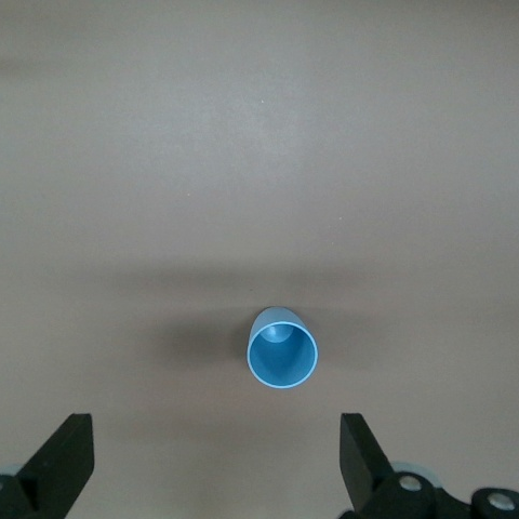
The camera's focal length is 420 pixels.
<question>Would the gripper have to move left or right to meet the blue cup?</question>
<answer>Right</answer>
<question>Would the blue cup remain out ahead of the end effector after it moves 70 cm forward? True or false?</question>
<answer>False</answer>
